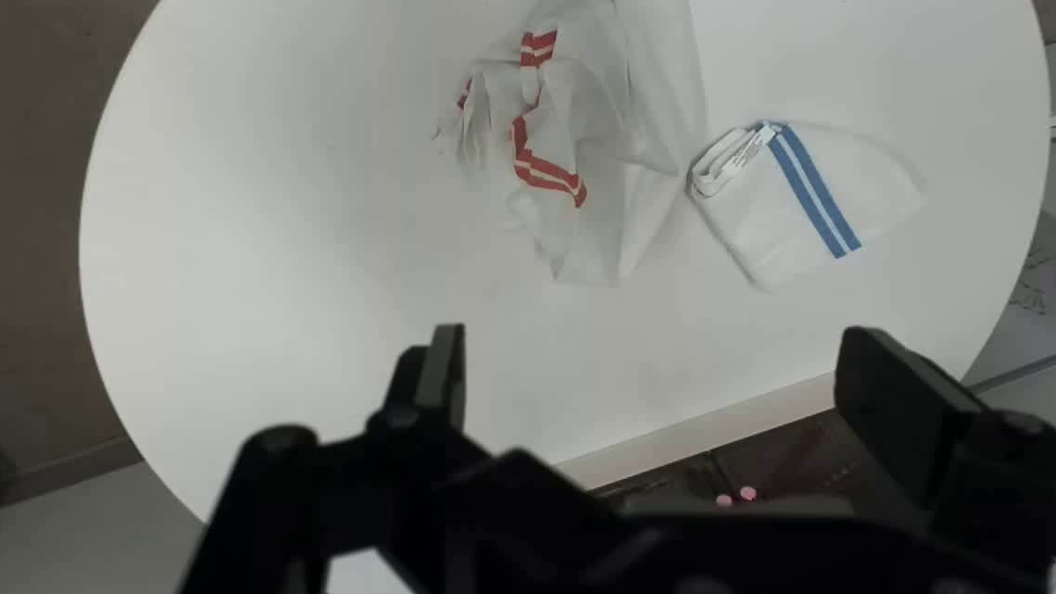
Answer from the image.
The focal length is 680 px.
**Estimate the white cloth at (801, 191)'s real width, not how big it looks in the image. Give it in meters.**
0.162m

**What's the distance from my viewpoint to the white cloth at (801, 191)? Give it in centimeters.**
64.4cm

